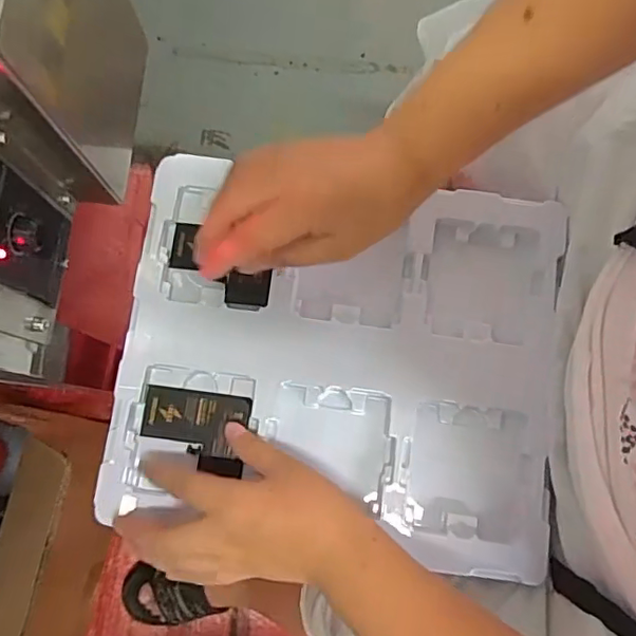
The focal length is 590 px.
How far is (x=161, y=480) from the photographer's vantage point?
38.0 cm

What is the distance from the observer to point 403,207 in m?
0.330

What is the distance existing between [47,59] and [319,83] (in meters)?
0.470

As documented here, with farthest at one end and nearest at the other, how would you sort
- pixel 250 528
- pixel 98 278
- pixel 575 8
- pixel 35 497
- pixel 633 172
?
1. pixel 98 278
2. pixel 35 497
3. pixel 633 172
4. pixel 250 528
5. pixel 575 8

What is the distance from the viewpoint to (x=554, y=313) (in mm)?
442

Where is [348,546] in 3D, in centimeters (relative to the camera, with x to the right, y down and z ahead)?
(1.7, 12.9, 33.3)

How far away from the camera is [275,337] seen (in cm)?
43.5

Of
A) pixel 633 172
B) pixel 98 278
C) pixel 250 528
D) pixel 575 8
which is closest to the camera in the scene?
pixel 575 8

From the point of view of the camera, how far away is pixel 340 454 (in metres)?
0.431

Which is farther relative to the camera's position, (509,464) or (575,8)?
(509,464)

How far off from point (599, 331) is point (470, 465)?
132 mm

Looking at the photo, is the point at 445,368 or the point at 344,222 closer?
the point at 344,222

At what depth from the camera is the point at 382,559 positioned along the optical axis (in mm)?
331

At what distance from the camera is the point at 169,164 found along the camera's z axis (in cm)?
45.4

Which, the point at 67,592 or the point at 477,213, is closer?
the point at 477,213

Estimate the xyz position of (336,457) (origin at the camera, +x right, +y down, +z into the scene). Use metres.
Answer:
(0.013, 0.102, 0.430)

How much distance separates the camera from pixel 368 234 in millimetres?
336

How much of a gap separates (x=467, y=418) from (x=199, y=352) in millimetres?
203

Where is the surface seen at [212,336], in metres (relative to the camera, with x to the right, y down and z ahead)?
(-0.077, 0.014, 0.434)

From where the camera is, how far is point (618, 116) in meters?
0.432

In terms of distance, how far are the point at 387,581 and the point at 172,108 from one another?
0.948 m

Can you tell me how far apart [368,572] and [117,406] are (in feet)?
0.710

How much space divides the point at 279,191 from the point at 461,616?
245mm
